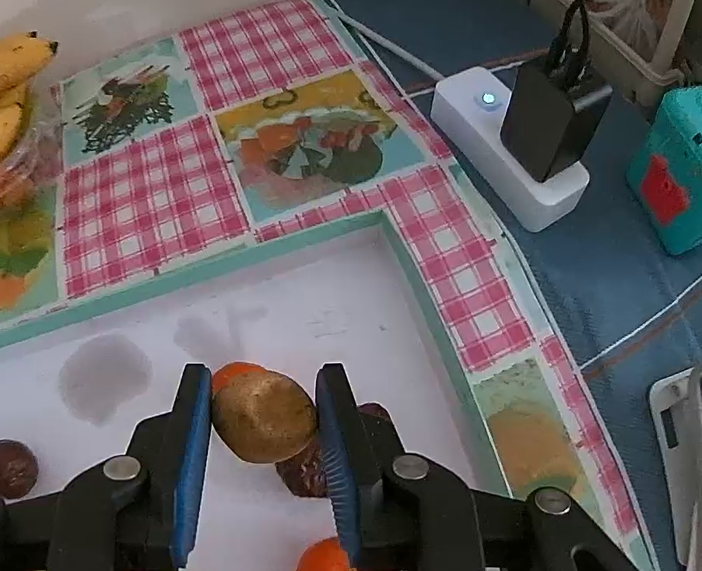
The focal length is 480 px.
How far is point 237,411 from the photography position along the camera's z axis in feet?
0.351

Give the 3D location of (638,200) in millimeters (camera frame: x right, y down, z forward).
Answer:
(206, -54, 289)

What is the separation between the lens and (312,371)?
0.240m

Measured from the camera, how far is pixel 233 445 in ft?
0.357

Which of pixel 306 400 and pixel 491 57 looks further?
pixel 491 57

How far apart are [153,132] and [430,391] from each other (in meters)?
0.267

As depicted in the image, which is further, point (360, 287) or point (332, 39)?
point (332, 39)

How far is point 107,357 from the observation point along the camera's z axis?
0.792 feet

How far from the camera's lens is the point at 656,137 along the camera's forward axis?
0.251 meters

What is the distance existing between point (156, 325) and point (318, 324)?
0.298 feet

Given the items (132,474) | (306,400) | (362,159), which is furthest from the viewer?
(362,159)

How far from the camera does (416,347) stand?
0.801ft

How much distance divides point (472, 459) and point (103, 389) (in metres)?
0.197

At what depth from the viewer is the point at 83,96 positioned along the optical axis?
0.346 meters

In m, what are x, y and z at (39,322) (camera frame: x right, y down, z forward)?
(-0.172, 0.024, 0.225)

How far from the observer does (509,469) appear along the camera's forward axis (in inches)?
8.76

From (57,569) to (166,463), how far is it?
0.031 metres

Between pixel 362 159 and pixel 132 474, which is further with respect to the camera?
pixel 362 159

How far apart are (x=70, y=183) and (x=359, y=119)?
21.8 cm

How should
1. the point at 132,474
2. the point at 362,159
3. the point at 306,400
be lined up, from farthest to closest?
the point at 362,159 → the point at 306,400 → the point at 132,474

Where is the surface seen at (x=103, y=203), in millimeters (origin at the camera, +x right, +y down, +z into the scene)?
(-166, -55, 288)

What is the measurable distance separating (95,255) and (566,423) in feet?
0.965

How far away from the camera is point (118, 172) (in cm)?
30.5
